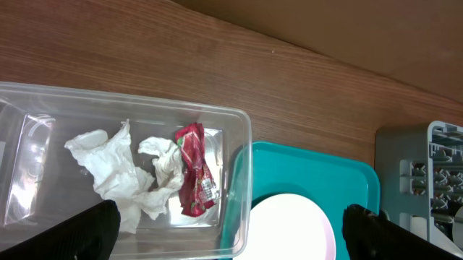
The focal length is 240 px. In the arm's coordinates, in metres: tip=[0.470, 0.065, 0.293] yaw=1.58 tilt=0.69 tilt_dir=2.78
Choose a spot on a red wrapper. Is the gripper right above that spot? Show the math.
Red wrapper: at (197, 193)
Spot straight below the gripper: (181, 183)
Gap right in the picture ≈ 0.023 m
Gap up in the picture ≈ -0.014 m
Picture right, in the arm's axes = (cos(yaw), sin(yaw)) = (cos(1.58), sin(1.58)) = (-0.009, 1.000)
Picture up, in the arm's axes = (-sin(yaw), cos(yaw)) = (-1.000, -0.009)
Move = gap right * picture right + gap up * picture up = 0.023 * (-0.009, 1.000) + (-0.014) * (-1.000, -0.009) = (0.014, 0.023) m
New position = tip + move = (0.470, 0.065) + (0.014, 0.023) = (0.484, 0.088) m
Distance to move = sqrt(0.014^2 + 0.023^2) = 0.027 m
Lined up (within 0.02 m)? 0.027 >= 0.02, so no
